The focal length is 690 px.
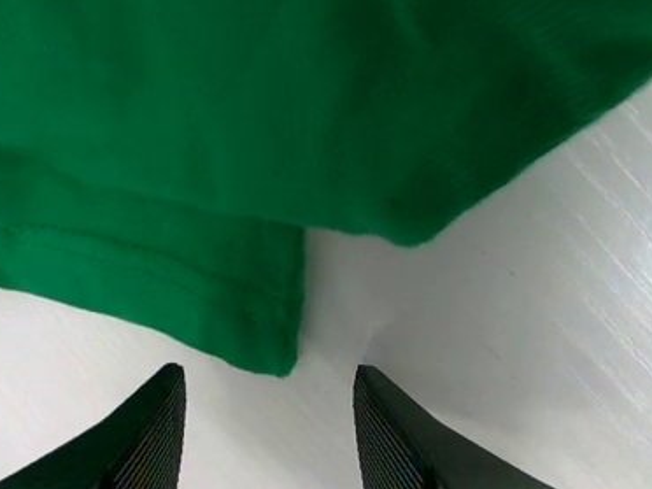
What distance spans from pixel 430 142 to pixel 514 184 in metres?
0.016

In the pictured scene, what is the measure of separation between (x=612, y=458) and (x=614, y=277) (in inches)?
1.48

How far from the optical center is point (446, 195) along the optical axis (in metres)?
0.123

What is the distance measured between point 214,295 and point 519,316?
0.204 feet

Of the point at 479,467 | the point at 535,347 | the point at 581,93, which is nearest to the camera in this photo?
the point at 479,467

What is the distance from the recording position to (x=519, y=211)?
0.122m

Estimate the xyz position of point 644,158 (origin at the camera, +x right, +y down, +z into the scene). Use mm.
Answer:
(50, -13, 113)

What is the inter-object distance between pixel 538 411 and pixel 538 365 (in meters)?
0.010

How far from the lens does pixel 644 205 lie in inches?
4.54

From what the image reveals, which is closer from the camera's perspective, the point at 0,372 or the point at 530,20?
the point at 530,20

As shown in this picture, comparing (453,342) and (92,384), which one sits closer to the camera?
(453,342)

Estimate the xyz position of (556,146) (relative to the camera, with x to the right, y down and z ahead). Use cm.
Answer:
(3.7, -1.6, 11.5)

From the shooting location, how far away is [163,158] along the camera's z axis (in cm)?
13.7

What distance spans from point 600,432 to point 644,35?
0.234ft

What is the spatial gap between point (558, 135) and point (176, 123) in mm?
69

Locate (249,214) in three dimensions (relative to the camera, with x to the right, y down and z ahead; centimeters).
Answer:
(-1.5, -0.6, 13.6)

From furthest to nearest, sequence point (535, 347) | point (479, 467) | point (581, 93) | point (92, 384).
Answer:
point (92, 384)
point (535, 347)
point (581, 93)
point (479, 467)

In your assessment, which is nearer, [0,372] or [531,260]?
[531,260]

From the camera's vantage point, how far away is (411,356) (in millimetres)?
140

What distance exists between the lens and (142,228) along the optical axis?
14.8cm

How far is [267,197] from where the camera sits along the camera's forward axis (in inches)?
5.20

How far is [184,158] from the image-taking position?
0.443 feet

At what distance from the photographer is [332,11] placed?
11.6cm
